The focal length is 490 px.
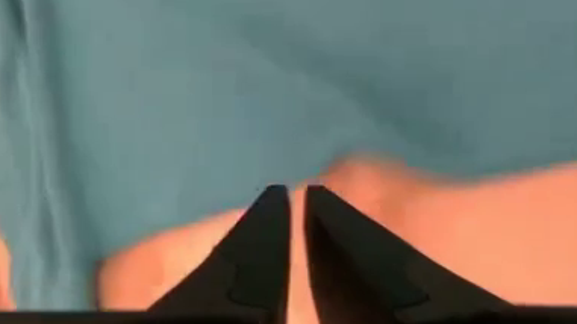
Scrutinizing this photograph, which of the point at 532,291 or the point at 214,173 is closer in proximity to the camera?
the point at 532,291

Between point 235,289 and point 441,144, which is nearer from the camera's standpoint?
point 235,289

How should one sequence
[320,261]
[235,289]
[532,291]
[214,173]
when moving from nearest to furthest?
[235,289] < [320,261] < [532,291] < [214,173]

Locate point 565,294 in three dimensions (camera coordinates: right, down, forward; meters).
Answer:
(0.097, 0.046, 0.182)

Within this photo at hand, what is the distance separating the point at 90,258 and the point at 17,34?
0.502ft

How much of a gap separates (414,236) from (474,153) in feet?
0.13

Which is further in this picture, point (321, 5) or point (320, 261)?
point (321, 5)

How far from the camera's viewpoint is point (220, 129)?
0.798 feet

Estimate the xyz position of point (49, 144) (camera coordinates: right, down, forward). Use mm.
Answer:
(-150, -11, 300)

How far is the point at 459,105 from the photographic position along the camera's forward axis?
7.57 inches

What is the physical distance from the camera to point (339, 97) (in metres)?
0.21

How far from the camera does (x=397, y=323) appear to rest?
61mm

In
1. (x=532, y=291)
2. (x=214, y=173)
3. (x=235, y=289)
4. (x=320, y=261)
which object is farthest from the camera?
(x=214, y=173)

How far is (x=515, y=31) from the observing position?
7.11 inches

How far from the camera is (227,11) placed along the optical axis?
23.6 centimetres

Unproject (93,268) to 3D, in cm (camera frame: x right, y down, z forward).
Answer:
(-12.1, 6.5, 30.1)

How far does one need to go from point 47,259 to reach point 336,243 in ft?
0.95

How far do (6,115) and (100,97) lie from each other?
91 millimetres

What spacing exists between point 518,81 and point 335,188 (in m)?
0.08

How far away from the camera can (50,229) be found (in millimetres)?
314

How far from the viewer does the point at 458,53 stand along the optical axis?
191 mm

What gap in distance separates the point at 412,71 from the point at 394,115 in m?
0.02

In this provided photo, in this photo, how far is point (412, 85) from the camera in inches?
7.84
